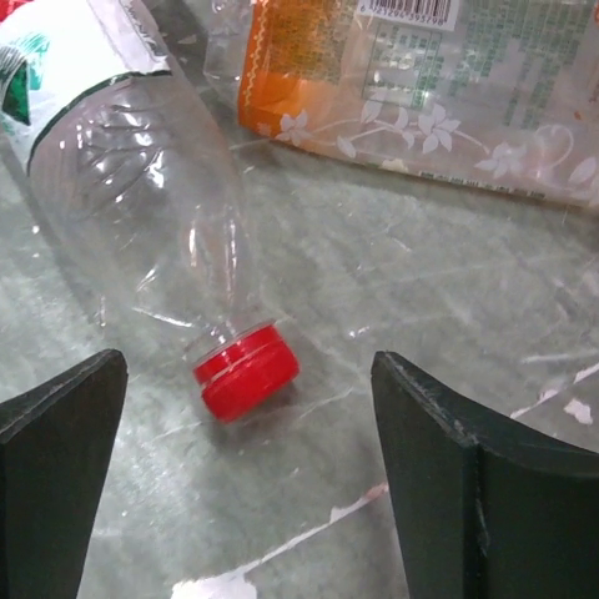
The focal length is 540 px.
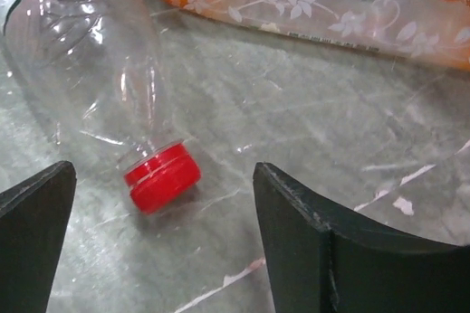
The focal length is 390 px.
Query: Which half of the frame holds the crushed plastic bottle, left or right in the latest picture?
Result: left
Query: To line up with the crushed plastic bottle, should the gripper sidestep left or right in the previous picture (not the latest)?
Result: left
